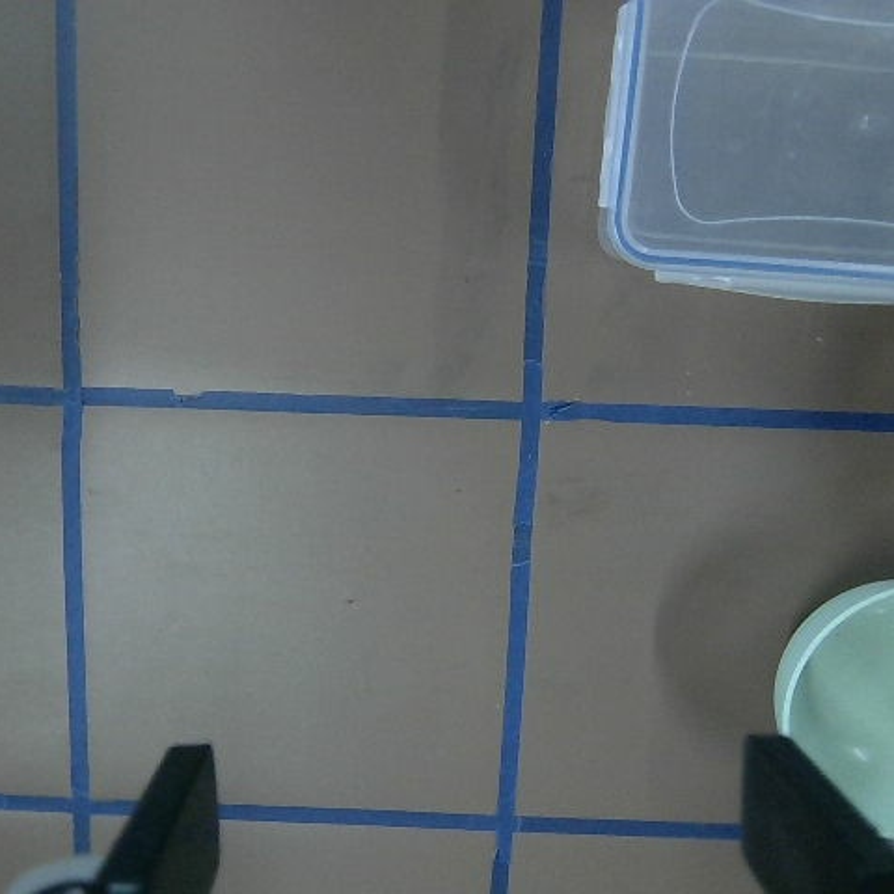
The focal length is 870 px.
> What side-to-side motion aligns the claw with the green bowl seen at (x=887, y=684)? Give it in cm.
25.2 cm to the right.
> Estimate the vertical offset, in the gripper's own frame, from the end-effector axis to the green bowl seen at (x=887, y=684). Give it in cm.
10.9 cm down.
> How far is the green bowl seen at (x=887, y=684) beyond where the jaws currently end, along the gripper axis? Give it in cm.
31.0 cm.
